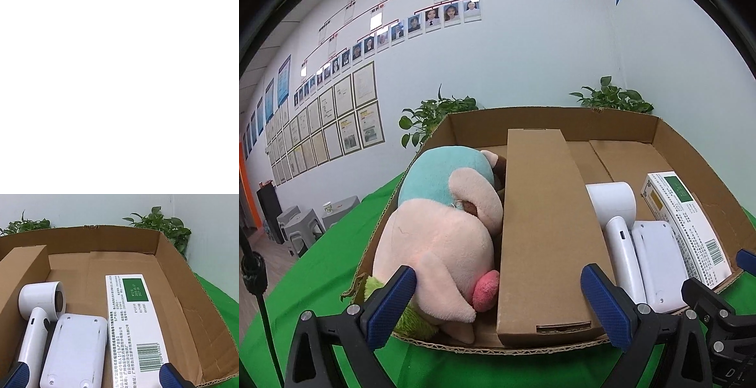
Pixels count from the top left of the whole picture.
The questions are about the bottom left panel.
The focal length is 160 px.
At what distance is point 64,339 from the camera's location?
0.566 feet

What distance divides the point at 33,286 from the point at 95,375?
0.150m

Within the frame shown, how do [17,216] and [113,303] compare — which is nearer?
[113,303]

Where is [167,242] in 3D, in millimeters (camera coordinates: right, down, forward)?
(112, -113, 333)

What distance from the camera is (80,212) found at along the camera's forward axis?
1.033m

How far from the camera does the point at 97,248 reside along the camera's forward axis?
377mm

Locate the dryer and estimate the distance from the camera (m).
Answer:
[39,319], 0.178 m

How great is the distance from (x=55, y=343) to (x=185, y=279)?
234 millimetres

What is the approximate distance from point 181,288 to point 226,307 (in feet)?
0.948

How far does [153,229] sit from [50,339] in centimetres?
91.9

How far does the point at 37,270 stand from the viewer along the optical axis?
25.9cm

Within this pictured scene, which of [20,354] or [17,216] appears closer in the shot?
[20,354]

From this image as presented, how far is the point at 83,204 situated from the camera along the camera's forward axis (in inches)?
39.63

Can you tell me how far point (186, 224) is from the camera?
89.2 cm

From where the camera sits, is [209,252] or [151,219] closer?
[209,252]

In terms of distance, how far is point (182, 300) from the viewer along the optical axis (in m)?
0.266

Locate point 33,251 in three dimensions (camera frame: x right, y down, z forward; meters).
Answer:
(-0.168, -0.087, 0.271)

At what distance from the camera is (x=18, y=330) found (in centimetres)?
18.5
